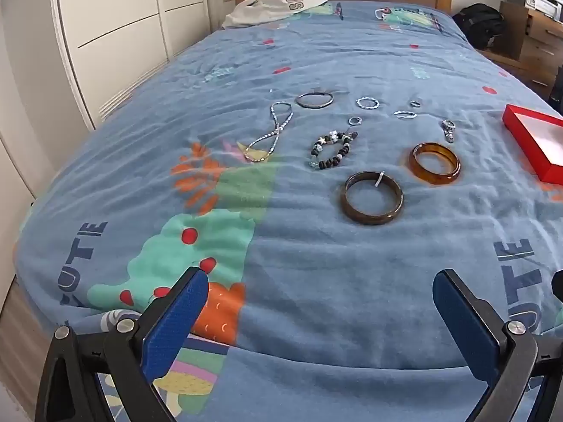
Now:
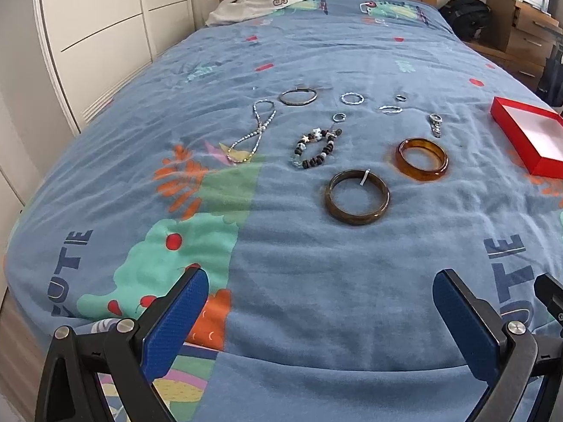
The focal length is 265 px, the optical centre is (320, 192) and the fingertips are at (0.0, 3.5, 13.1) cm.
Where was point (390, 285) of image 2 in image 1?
[403, 283]
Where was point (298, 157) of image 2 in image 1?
[314, 158]
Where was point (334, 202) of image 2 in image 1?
[349, 202]
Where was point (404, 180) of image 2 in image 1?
[418, 183]
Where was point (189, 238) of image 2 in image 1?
[205, 232]
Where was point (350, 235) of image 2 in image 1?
[365, 234]
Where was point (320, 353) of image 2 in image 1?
[331, 349]
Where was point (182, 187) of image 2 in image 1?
[200, 183]
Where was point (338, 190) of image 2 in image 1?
[354, 190]
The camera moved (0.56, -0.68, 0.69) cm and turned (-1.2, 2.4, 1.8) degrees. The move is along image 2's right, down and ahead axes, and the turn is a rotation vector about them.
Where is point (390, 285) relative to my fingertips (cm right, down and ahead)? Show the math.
Same point in image 1: (403, 283)
Lens distortion: too large to triangulate
Depth by eye ≈ 22.2 cm
Right of the camera ≈ 6.2 cm
Down from the camera ≈ 8.3 cm
Offset = (right, down, depth) − fingertips = (6.2, 8.3, 22.2) − (0.0, 3.5, 13.1) = (6.2, 4.8, 9.1) cm
If I closed now, would that point be between the fingertips? no
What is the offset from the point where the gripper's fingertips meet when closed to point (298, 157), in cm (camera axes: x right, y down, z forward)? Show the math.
Same point in image 1: (314, 158)
Lens distortion: small
Corrected for the turn = (314, 158) rotated by (1.2, -2.4, -1.8) degrees = (302, 153)
Disparity in x = 302 − 298 = 4 px, too small to triangulate
Depth by eye ≈ 34.3 cm
Right of the camera = (x − centre x) × depth ÷ focal length = (298 − 320) × 34.3 ÷ 265 = -2.8 cm
Down from the camera = (y − centre y) × depth ÷ focal length = (157 − 192) × 34.3 ÷ 265 = -4.5 cm
Offset = (right, down, depth) − fingertips = (-2.8, -4.5, 34.3) − (0.0, 3.5, 13.1) = (-2.8, -8.0, 21.2) cm
If I closed now, would that point be between the fingertips? no
